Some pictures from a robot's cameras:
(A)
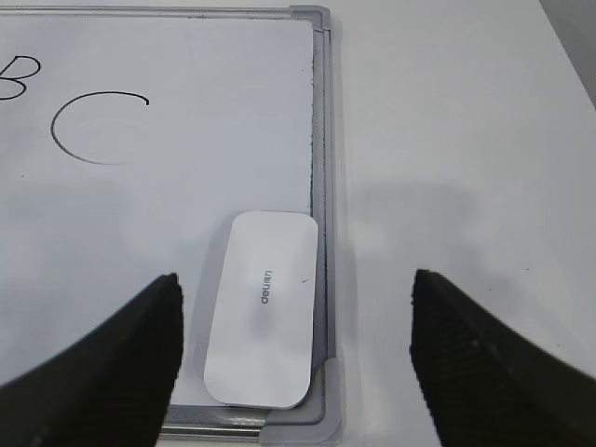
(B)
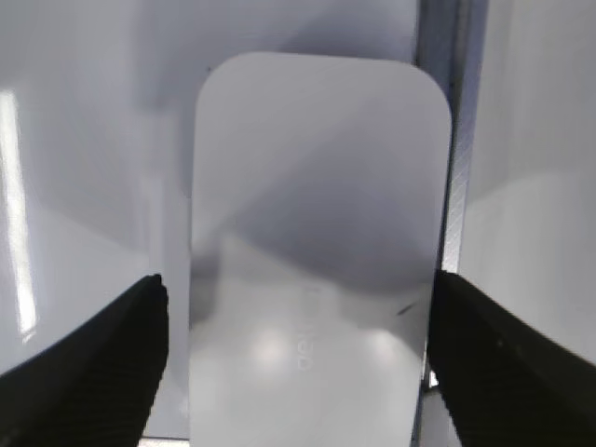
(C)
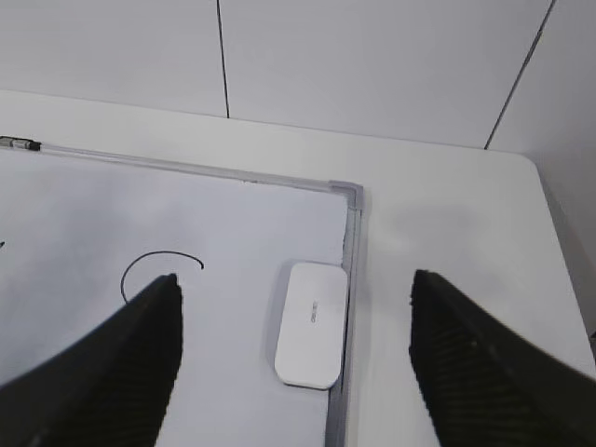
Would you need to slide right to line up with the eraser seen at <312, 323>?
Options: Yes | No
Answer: Yes
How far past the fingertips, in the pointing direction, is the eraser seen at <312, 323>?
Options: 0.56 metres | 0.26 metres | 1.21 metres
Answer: 0.26 metres
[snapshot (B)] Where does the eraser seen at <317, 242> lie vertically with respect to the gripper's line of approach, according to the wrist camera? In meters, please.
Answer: 0.02 metres up.
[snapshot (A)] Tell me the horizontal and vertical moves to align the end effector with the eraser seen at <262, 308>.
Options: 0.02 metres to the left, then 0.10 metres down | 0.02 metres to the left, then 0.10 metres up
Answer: 0.02 metres to the left, then 0.10 metres down
